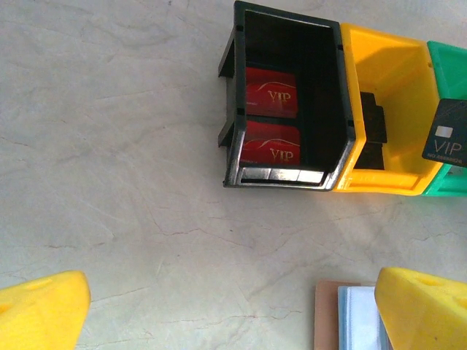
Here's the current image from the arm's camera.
left or right: which way does the black plastic bin near (x=299, y=47) go to reach the yellow bin near (x=388, y=65)?
Right.
Does moving the gripper forward 20 cm result in the fingertips stopping short of the black plastic bin near (x=299, y=47)?
Yep.
Would a 10 cm advance of the gripper push its fingertips past the spot where they're even with the yellow bin near (x=388, y=65)?
Nope.
